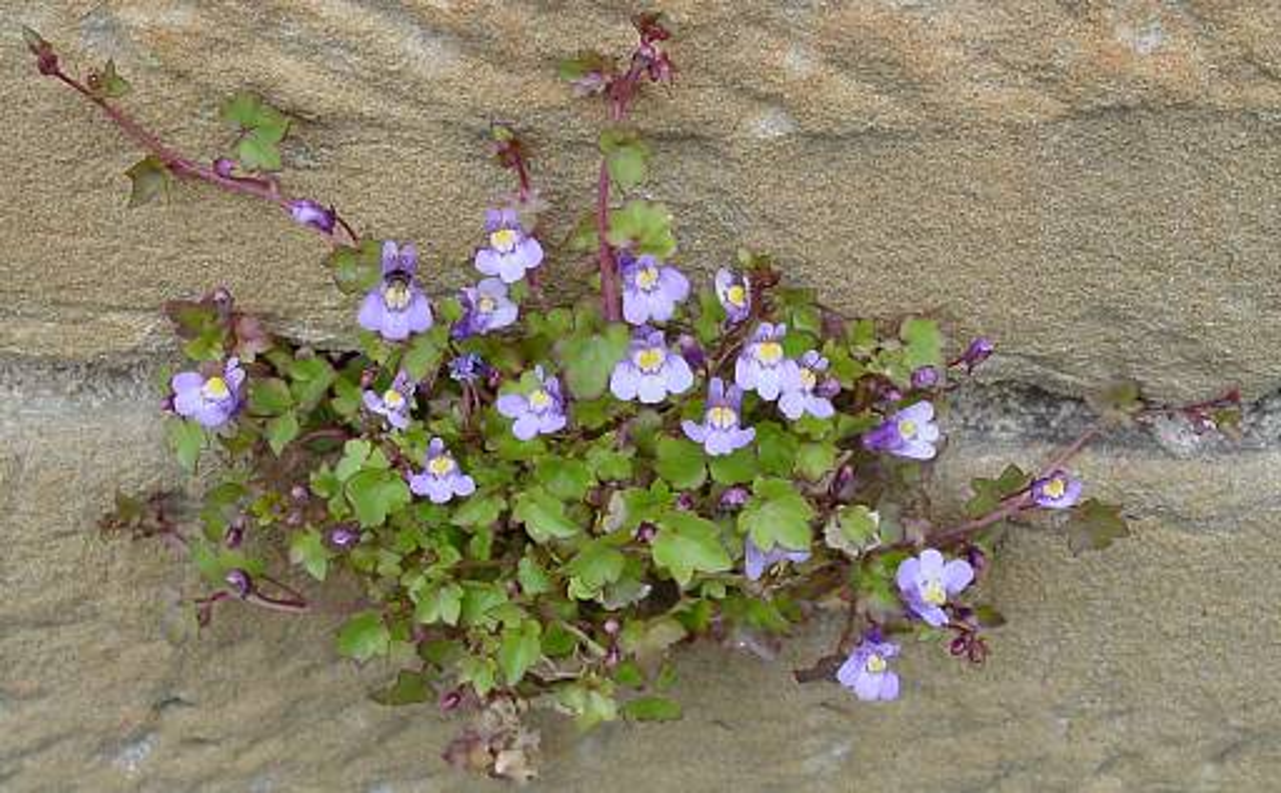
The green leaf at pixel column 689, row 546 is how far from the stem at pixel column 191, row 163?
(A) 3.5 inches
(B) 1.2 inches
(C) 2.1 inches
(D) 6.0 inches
(A)
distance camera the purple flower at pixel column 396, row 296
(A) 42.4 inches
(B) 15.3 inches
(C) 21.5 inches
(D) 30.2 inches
(B)
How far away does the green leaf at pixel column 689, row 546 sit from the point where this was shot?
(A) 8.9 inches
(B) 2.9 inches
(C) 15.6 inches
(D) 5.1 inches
(C)
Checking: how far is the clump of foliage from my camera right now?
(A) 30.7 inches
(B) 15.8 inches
(B)
